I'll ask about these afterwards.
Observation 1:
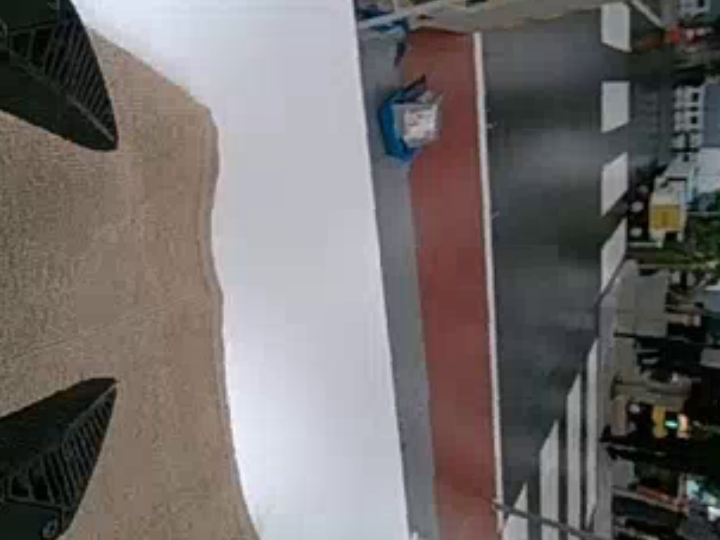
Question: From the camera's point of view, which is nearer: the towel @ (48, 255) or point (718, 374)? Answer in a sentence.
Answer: The towel @ (48, 255) is in front.

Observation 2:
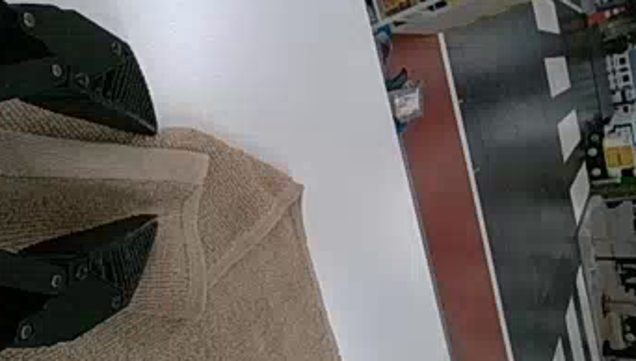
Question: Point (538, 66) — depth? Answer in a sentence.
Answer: It's 520.8 cm away.

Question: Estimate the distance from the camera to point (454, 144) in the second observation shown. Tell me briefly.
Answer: Close to 274.3 cm.

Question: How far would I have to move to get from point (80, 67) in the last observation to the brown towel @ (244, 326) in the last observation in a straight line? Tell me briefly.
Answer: 17.8 cm or so.

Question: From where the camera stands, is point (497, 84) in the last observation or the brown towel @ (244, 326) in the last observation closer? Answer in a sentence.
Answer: I'd say the brown towel @ (244, 326) in the last observation.

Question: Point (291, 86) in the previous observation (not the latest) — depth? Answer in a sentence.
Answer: Point (291, 86) in the previous observation (not the latest) sits about 34.1 cm away.

